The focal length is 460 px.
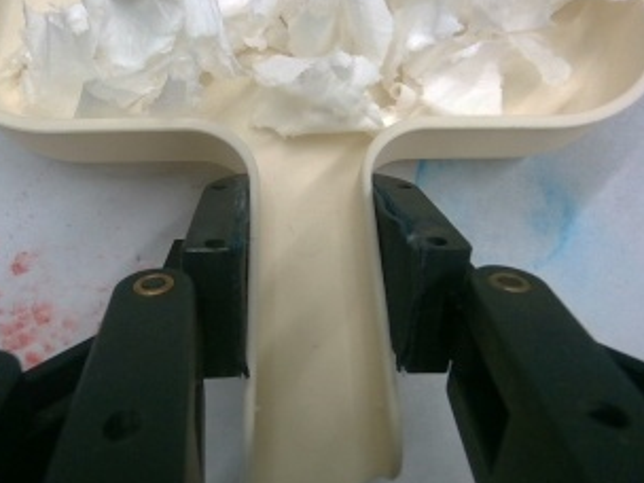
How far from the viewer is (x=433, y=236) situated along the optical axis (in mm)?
77

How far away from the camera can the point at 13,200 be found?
0.12m

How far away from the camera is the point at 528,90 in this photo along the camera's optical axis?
113 millimetres

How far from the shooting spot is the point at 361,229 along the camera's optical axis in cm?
10.2

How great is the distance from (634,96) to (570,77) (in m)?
0.02

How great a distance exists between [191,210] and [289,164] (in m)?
0.04

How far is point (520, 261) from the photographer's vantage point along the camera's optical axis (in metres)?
0.13

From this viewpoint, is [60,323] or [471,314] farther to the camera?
[60,323]

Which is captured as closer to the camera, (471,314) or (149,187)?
(471,314)

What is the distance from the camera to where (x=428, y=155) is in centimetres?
11.1

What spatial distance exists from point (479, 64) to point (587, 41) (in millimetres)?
31

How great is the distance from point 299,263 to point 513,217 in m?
0.07

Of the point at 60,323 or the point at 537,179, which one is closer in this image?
the point at 60,323

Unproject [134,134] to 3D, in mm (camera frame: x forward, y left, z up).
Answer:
(88, 37, 21)

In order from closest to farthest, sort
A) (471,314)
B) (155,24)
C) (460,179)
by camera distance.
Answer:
(471,314)
(155,24)
(460,179)

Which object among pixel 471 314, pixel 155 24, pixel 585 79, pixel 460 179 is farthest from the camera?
pixel 460 179

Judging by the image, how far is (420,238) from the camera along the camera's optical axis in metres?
0.08

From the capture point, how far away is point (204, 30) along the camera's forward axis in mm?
95

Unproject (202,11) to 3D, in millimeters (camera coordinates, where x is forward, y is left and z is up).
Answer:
(93, 25, 48)

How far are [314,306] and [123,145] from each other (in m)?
0.05

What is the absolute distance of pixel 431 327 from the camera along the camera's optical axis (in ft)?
0.26

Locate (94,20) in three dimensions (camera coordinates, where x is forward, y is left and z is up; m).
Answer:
(0.092, 0.048, 0.046)
